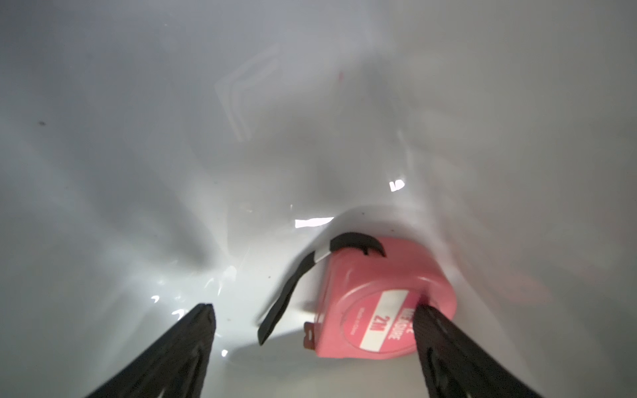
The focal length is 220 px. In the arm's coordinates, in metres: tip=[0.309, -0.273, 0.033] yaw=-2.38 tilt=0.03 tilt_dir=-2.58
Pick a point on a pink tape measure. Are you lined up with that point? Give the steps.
Pink tape measure: pixel (379, 303)
Going straight down, the gripper lands at: (314, 291)
Offset right in the picture ≈ 0.026 m
Offset up in the picture ≈ 0.008 m (measured parallel to the ground, though from here the point appears below the landing spot)
Picture right, in the arm's axes = (cos(yaw), sin(yaw)) = (cos(-2.38), sin(-2.38)) = (-0.724, -0.690)
Picture up, in the arm's axes = (-sin(yaw), cos(yaw)) = (0.690, -0.724)
Move = offset right * picture right + offset up * picture up = 0.026 * (-0.724, -0.690) + 0.008 * (0.690, -0.724) = (-0.013, -0.024) m
Target = tip + move = (0.309, -0.273) + (-0.013, -0.024) = (0.296, -0.297) m
Length of the move = sqrt((-0.013)^2 + (-0.024)^2) = 0.027 m
Lined up (within 0.02 m)? 0.027 >= 0.02, so no
